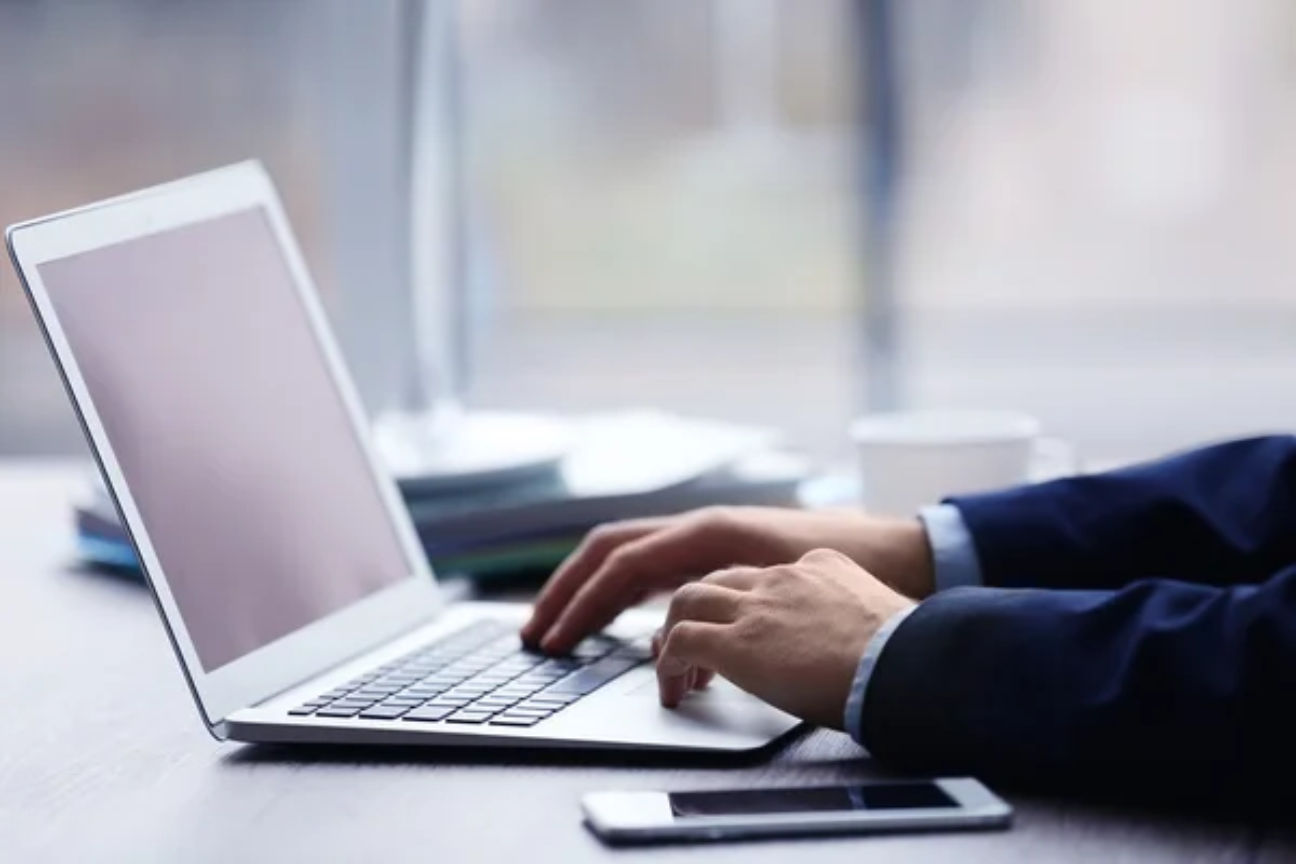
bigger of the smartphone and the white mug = smartphone
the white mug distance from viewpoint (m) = 1.389
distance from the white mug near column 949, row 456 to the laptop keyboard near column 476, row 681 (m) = 0.344
